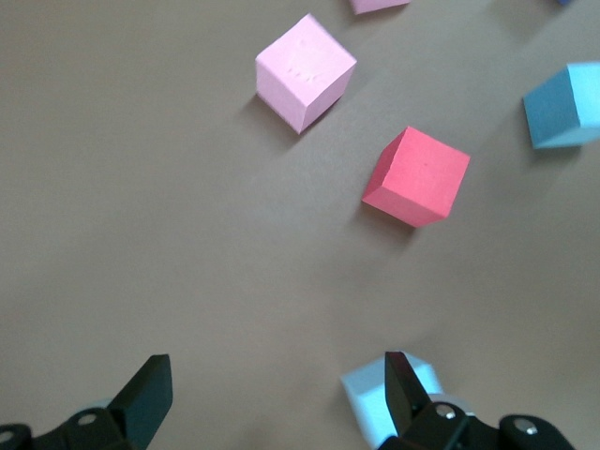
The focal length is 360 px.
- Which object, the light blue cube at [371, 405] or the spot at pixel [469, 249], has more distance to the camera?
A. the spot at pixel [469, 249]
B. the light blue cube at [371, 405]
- A. the spot at pixel [469, 249]
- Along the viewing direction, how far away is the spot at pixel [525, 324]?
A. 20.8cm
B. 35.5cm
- B. 35.5cm
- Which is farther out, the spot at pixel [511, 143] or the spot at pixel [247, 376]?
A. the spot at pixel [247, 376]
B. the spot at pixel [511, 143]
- B. the spot at pixel [511, 143]
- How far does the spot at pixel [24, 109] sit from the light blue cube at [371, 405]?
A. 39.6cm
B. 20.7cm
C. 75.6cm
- A. 39.6cm
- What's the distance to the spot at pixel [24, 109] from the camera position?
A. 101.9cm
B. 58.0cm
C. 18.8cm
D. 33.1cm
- D. 33.1cm
